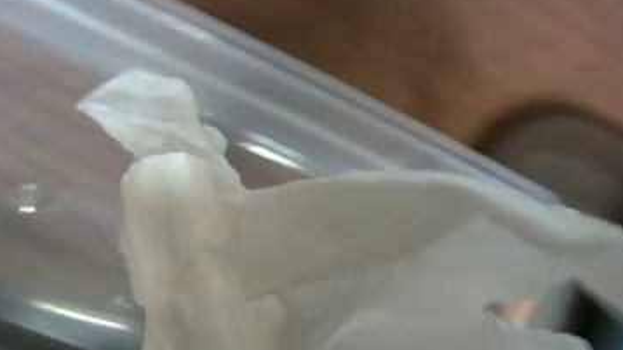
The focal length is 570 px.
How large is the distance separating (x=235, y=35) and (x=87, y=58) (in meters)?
0.062

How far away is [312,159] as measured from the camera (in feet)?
0.825

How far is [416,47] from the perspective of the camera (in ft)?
0.872

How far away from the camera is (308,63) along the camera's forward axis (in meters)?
0.252

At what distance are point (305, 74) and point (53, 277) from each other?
0.136 metres

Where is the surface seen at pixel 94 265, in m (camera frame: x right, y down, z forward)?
(-0.089, 0.037, 0.225)

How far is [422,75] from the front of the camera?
0.872 ft

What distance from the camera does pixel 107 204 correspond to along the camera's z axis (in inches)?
8.95

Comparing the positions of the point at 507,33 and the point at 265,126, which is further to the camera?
the point at 507,33

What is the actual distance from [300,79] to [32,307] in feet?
0.481

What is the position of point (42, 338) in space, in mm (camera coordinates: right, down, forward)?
(-108, 66, 218)

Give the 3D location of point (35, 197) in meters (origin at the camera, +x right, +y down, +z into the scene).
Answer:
(-0.111, 0.009, 0.220)

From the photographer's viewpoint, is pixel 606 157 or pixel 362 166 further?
pixel 606 157

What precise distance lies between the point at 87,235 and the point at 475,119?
0.182 m

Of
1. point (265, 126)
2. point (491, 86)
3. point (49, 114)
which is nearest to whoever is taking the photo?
point (49, 114)

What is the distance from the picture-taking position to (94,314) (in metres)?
0.224

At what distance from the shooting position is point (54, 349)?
219mm

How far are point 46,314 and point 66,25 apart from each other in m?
0.117

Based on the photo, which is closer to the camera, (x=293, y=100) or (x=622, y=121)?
(x=293, y=100)

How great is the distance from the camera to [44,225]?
0.724 feet

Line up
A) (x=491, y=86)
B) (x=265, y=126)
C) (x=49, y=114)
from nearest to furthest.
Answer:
(x=49, y=114) → (x=265, y=126) → (x=491, y=86)

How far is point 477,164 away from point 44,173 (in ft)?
0.627

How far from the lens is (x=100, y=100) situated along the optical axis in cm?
22.8
